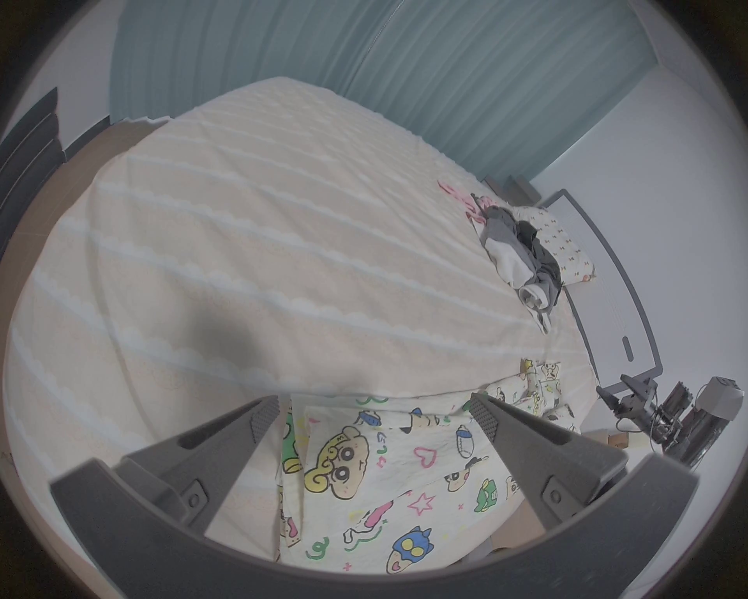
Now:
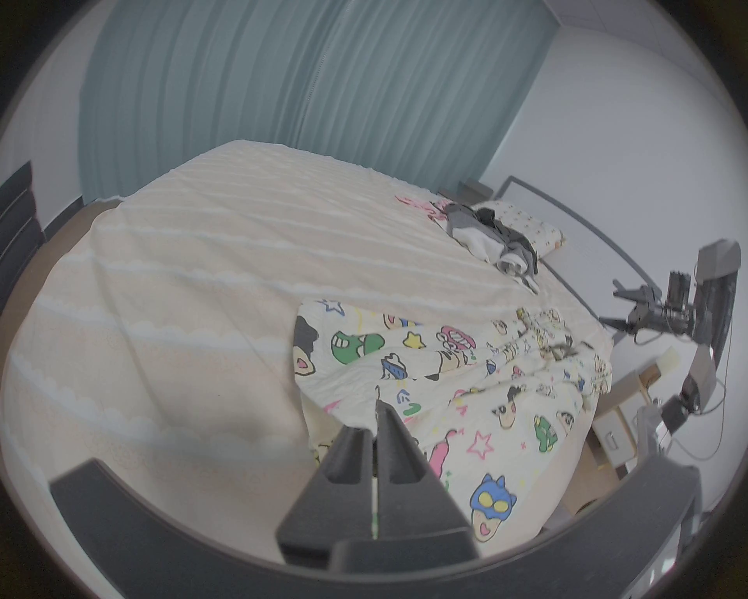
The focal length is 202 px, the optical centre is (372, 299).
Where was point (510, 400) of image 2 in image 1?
[467, 469]
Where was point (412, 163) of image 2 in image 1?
[466, 141]
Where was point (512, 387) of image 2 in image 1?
[474, 458]
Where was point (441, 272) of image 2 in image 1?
[458, 296]
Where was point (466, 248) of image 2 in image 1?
[494, 264]
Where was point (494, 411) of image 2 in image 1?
[447, 477]
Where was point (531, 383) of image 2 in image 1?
[495, 453]
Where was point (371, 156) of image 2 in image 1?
[423, 123]
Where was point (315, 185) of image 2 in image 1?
[351, 151]
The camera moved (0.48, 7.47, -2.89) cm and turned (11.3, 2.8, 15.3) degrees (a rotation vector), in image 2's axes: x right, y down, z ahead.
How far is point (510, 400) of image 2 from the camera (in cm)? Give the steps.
Same point in image 1: (467, 469)
Lens distortion: too large to triangulate
Estimated depth ≈ 16.1 cm
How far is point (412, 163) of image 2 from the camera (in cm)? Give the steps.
Same point in image 1: (466, 141)
Lens distortion: too large to triangulate
Estimated depth ≈ 141.5 cm
